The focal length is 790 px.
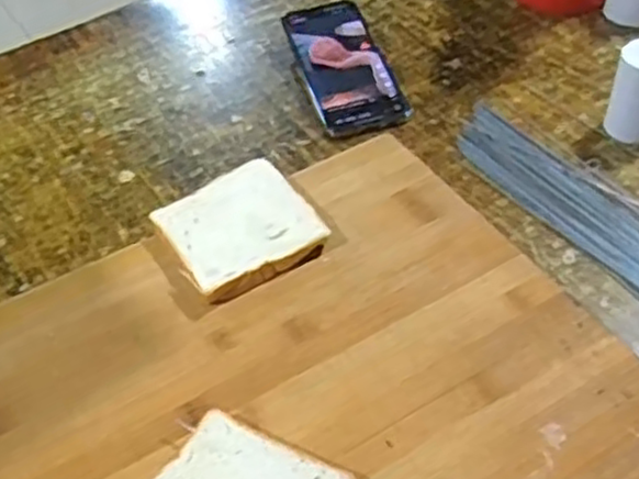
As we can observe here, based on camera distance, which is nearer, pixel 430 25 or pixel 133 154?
pixel 133 154

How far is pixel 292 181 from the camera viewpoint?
0.601 m

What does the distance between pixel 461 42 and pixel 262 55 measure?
0.611ft

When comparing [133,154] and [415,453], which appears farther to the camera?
[133,154]

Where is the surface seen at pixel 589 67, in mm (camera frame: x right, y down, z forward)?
(241, -153, 709)

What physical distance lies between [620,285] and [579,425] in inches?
5.01

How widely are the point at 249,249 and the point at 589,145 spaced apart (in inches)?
11.42

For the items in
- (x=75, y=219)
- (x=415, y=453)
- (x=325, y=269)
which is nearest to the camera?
(x=415, y=453)

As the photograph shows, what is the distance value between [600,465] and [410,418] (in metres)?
0.105

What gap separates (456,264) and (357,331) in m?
0.088

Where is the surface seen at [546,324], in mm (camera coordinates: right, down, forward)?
(143, 54, 504)

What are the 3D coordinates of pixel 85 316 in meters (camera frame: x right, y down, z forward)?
(-0.155, 0.051, 0.524)

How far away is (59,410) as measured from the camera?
18.73 inches

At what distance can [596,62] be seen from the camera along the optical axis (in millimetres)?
714

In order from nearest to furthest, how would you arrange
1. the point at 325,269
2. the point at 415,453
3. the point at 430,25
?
the point at 415,453 < the point at 325,269 < the point at 430,25

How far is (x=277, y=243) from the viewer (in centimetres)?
54.2

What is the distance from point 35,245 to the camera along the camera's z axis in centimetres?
59.6

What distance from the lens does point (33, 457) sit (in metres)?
0.457

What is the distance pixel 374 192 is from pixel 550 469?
238 mm

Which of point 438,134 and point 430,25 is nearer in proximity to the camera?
point 438,134

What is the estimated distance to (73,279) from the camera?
556 mm

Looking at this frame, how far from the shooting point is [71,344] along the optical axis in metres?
0.508

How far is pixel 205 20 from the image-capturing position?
79.9 centimetres
